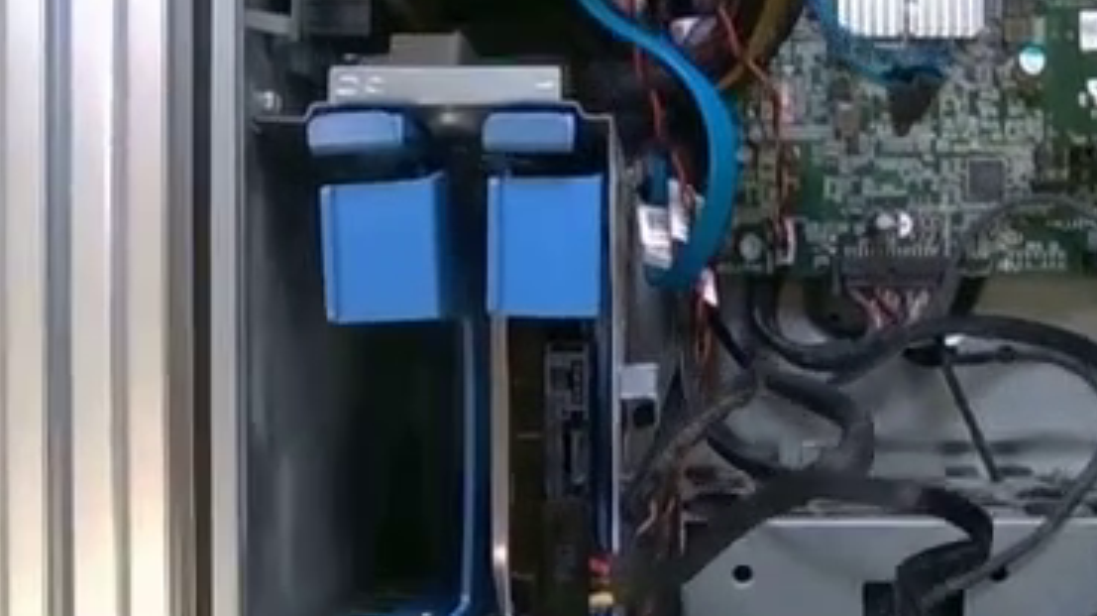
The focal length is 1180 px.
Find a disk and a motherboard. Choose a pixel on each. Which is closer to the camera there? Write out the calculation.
Disk: at (566, 432), depth: about 22.6 cm
Motherboard: at (1047, 61), depth: about 35.6 cm
Compare the depths: 22.6 < 35.6
Closer to the camera: disk
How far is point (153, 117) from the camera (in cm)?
36.8
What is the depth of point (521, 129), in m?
0.217
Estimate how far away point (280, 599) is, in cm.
24.3
